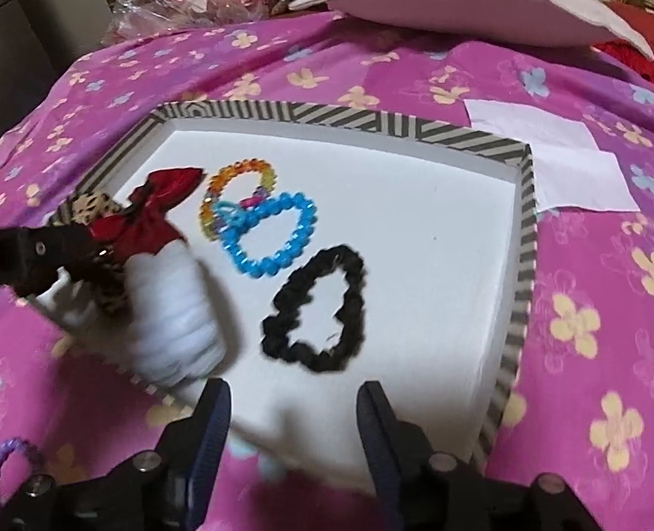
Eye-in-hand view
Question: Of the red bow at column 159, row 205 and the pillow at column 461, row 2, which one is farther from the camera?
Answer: The pillow sits farther back.

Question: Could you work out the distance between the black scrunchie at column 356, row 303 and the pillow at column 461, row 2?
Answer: I'd say 14.1 in.

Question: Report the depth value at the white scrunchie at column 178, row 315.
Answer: Looks like 6.5 in.

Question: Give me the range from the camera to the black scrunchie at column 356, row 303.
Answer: It's 7.7 in away.

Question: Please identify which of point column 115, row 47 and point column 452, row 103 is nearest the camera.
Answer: Point column 452, row 103 is closer to the camera.

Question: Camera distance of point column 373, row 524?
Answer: Around 5.4 in.

